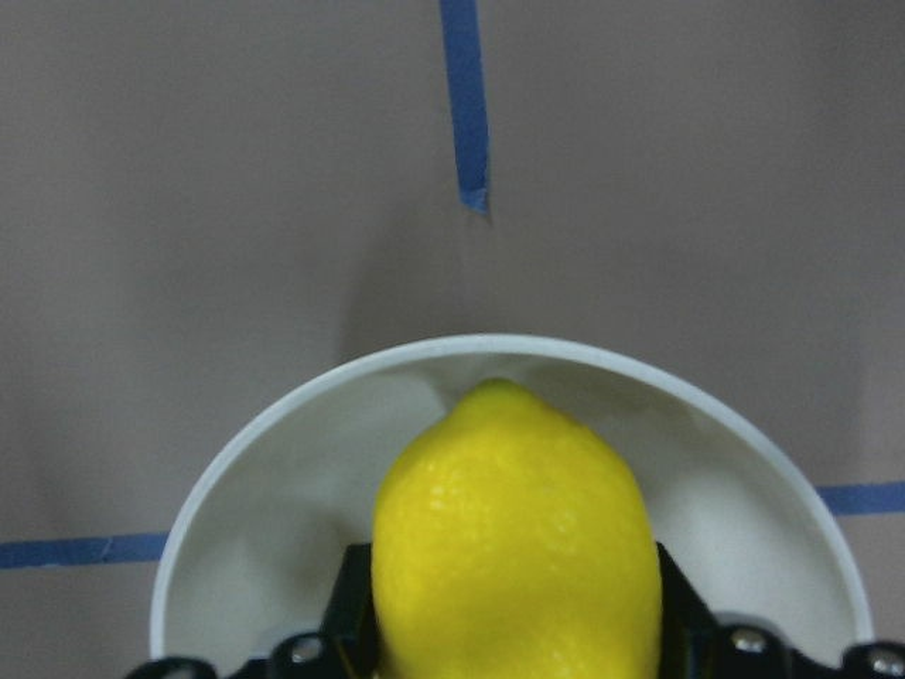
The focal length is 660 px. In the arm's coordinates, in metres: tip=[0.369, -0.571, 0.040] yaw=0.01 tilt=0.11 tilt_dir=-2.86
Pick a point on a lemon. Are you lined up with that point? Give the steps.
Lemon: pixel (516, 569)
Going straight down, the gripper lands at: (503, 576)
Gap right in the image ≈ 0.004 m
Gap up in the image ≈ 0.016 m
Image right, in the arm's axes = (cos(yaw), sin(yaw)) = (cos(0.01), sin(0.01)) = (1.000, 0.010)
Image up, in the arm's axes = (-sin(yaw), cos(yaw)) = (-0.010, 1.000)
Move = gap right × image right + gap up × image up = 0.004 × (1.000, 0.010) + 0.016 × (-0.010, 1.000) = (0.004, 0.016) m
New position = tip + move = (0.369, -0.571) + (0.004, 0.016) = (0.373, -0.555) m
Distance to move = √(0.004² + 0.016²) = 0.016 m
Lined up (within 0.02 m)? 0.016 < 0.02, so yes
